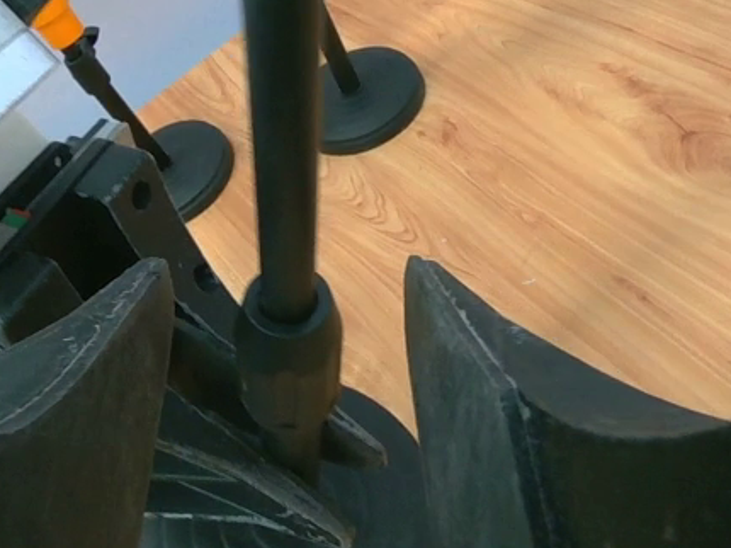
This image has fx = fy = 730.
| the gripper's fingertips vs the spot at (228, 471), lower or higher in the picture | higher |
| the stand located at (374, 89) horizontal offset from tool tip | right by 7.2 cm |
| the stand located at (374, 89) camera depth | 57.8 cm |
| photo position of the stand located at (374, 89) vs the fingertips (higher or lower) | higher |
